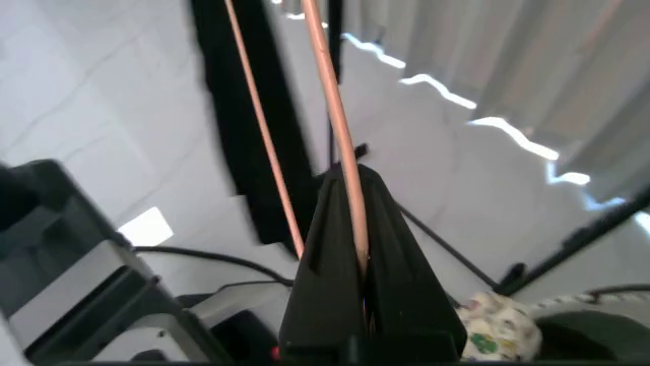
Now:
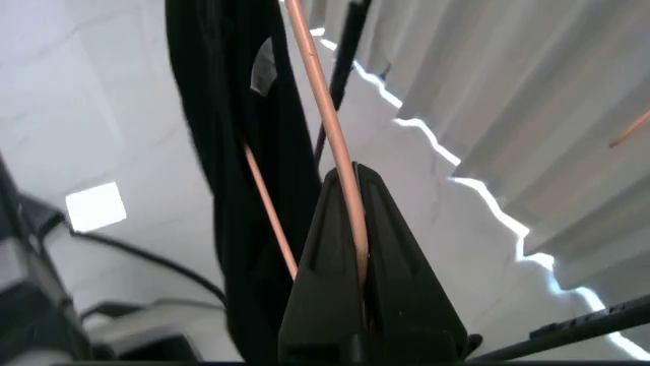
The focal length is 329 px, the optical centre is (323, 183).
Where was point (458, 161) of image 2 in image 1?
[473, 104]
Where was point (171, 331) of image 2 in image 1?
[238, 309]
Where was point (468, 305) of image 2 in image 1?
[507, 238]
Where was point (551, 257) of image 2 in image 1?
[584, 175]
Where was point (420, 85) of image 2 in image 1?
[416, 40]
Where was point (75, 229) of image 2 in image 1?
[135, 246]
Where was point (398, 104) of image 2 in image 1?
[401, 65]
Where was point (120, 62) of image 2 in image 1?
[135, 91]
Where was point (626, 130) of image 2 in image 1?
[631, 29]
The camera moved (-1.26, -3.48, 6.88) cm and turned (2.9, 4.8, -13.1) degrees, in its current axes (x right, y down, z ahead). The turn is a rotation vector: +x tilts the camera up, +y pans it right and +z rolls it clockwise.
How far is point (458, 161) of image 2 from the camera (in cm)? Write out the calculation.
Same point in image 1: (473, 104)
Lens distortion: small
Without the rotation = (473, 104) rotated by (-2.9, -4.8, 13.1) degrees = (451, 155)
Parallax in x = 451 - 458 = -7 px, too small to triangulate
Depth ~ 146.9 cm
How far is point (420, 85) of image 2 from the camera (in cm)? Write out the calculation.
Same point in image 1: (416, 40)
Lens distortion: small
Without the rotation = (416, 40) rotated by (-2.9, -4.8, 13.1) degrees = (412, 83)
Parallax in x = 412 - 420 = -8 px, too small to triangulate
Depth ~ 145.7 cm
